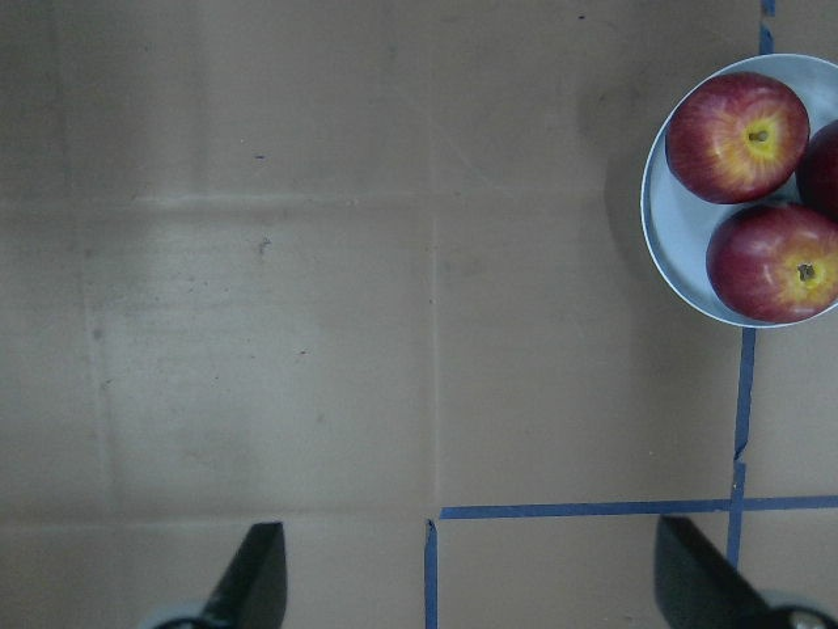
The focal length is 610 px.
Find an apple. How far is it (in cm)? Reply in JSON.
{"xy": [737, 134], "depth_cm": 35.4}
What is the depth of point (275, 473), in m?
0.46
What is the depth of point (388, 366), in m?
0.45
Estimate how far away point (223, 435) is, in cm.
45.3
